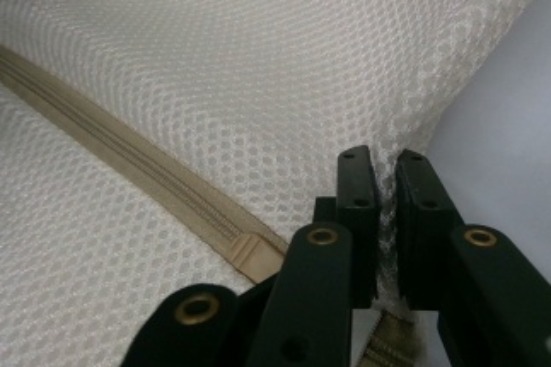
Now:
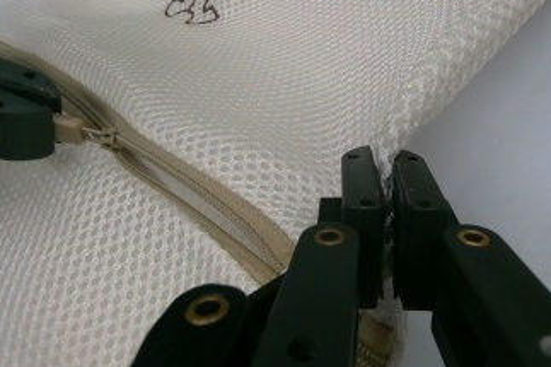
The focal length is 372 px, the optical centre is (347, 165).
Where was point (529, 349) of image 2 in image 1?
on the gripper
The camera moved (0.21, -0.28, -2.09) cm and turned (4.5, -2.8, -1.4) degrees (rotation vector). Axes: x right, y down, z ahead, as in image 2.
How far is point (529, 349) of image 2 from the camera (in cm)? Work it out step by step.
Match in image 1: it moves with the camera, so can't triangulate
Depth ≈ 4.4 cm
